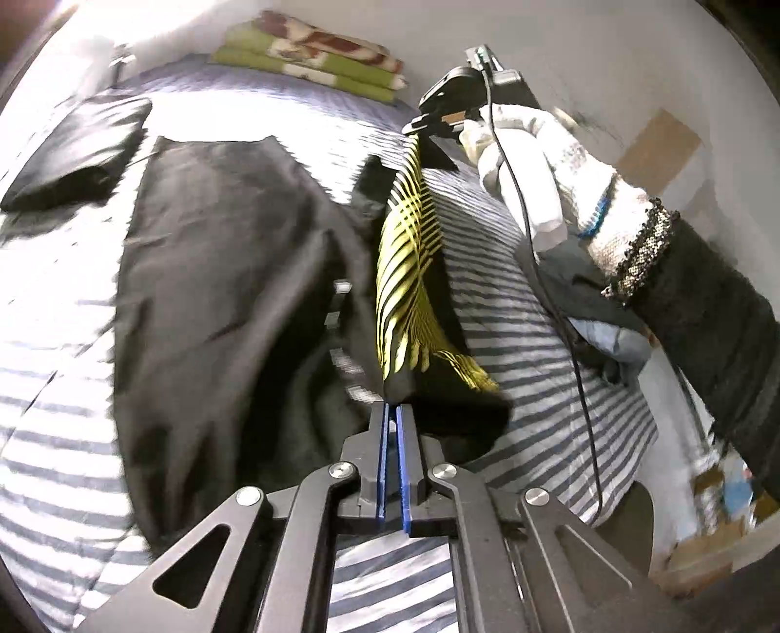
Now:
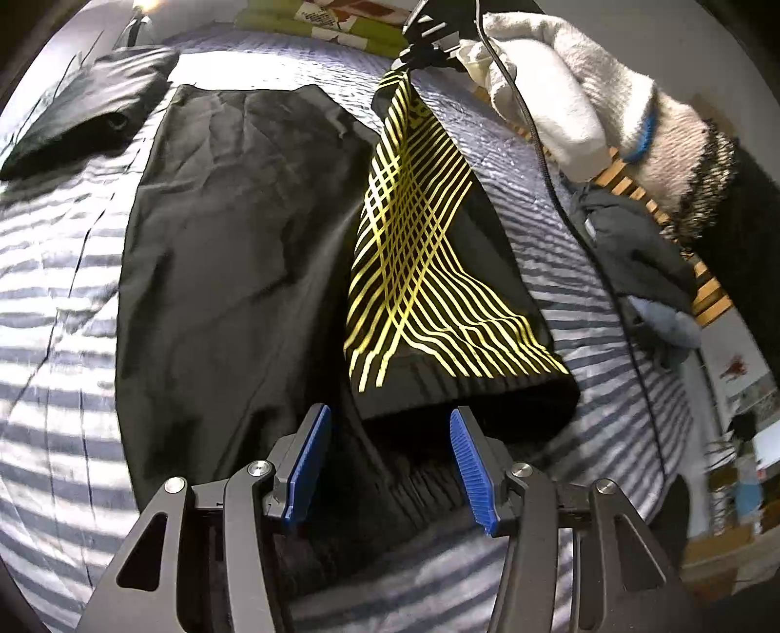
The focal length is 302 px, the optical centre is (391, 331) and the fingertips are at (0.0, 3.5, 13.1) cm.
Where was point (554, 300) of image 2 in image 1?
[486, 330]
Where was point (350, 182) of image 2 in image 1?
[296, 234]
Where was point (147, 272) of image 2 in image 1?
[132, 315]
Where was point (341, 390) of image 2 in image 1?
[282, 415]
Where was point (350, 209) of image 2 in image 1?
[294, 262]
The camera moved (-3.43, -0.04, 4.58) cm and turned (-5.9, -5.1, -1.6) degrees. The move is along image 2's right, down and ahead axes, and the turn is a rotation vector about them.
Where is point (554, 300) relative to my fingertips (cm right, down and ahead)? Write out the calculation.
In image 1: (486, 330)
Lens distortion: too large to triangulate
Estimated depth: about 30.2 cm
Right of the camera: about 18.3 cm
Down from the camera: about -3.5 cm
Offset = (right, down, depth) - fingertips = (18.3, -3.5, 30.2) - (0.0, 3.5, 13.1) = (18.3, -7.0, 17.1) cm
Between the fingers? no
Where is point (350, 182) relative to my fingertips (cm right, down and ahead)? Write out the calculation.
In image 1: (296, 234)
Lens distortion: too large to triangulate
Estimated depth: about 24.6 cm
Right of the camera: about -3.7 cm
Down from the camera: about -13.4 cm
Offset = (right, down, depth) - fingertips = (-3.7, -13.4, 24.6) - (0.0, 3.5, 13.1) = (-3.7, -16.9, 11.5) cm
Between the fingers? no
